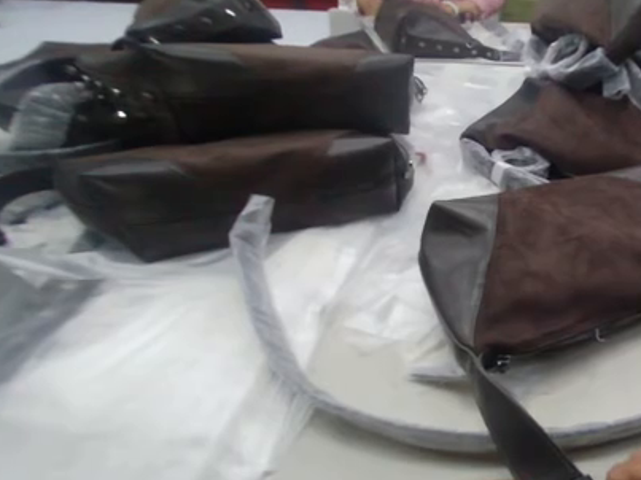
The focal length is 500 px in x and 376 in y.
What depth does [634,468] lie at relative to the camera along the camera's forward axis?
20.6cm

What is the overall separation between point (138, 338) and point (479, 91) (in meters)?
0.769

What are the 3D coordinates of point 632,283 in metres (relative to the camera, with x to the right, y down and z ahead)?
(0.244, 0.047, 0.350)

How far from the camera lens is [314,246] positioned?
1.908ft

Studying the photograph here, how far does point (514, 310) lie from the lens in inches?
13.98

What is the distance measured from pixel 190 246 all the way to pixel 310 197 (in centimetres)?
12.9

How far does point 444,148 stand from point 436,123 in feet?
0.335

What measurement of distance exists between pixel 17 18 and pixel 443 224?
4.875 feet

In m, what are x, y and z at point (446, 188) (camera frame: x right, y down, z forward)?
(0.157, -0.092, 0.653)

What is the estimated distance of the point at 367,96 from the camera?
2.019 ft

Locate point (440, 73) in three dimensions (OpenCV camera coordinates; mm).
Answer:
(238, -463, 1044)

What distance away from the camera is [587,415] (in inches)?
13.14

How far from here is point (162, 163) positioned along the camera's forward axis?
53.5 cm

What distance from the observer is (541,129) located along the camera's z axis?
1.991 ft

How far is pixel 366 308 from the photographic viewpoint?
0.495 metres

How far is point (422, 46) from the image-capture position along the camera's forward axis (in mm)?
1107
